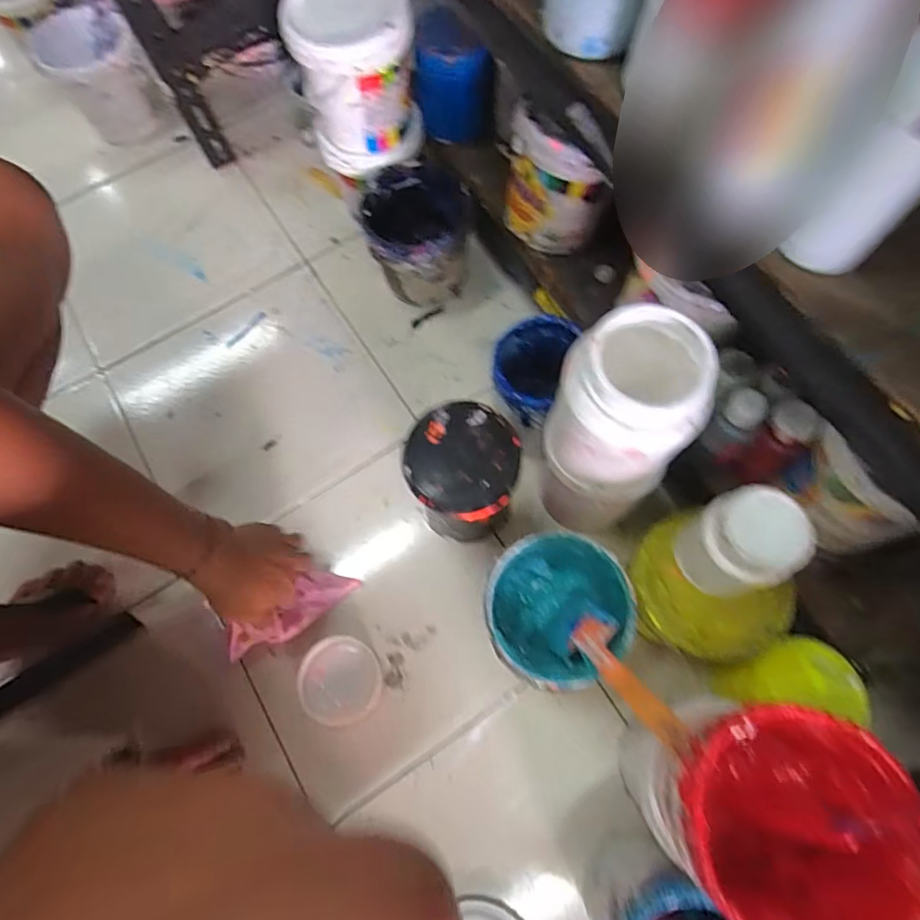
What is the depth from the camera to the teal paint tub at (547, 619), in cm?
52.5
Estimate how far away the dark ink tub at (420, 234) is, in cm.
68.1
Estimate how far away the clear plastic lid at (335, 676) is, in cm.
56.6
